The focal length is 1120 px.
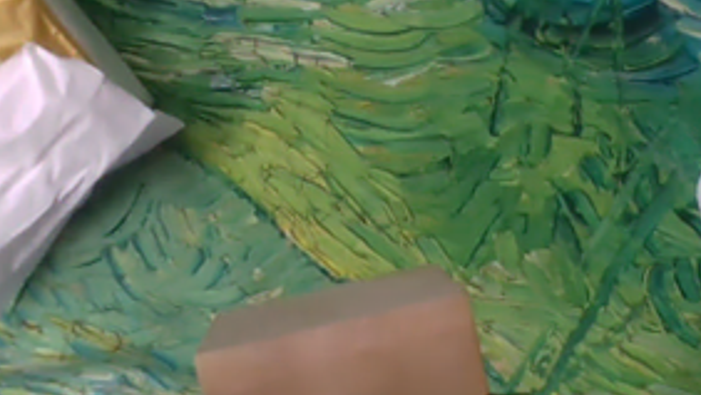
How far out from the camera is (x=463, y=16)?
1.632ft

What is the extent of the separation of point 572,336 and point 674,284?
53 mm

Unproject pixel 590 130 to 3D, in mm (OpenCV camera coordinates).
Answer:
(109, -30, 508)

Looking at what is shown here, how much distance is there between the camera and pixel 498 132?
50.8 cm

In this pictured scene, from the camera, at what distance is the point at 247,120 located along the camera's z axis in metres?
0.51

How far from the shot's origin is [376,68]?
0.50 metres

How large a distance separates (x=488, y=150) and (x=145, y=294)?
0.556ft

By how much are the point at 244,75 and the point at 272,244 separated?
0.08m

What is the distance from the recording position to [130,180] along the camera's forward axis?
508 mm

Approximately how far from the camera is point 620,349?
0.53 metres

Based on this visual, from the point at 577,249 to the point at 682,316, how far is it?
0.193 feet

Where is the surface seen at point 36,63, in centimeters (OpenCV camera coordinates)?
(-12.4, -5.3, 44.2)

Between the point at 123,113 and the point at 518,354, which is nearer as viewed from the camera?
the point at 123,113

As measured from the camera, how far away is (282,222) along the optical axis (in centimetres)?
51.5

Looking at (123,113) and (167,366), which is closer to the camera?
(123,113)

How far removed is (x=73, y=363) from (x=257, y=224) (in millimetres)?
106

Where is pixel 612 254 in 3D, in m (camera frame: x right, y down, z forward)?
(0.121, 0.026, 0.520)

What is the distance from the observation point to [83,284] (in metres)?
0.52

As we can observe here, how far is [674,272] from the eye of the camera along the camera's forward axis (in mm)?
521

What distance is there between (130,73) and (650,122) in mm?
233

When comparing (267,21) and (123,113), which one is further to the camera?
(267,21)
